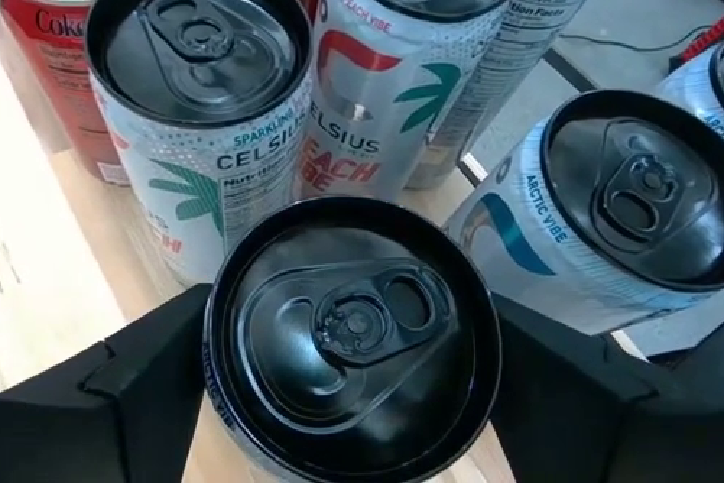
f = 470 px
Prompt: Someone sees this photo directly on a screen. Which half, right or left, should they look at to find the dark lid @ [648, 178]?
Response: right

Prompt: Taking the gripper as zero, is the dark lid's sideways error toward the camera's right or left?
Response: right

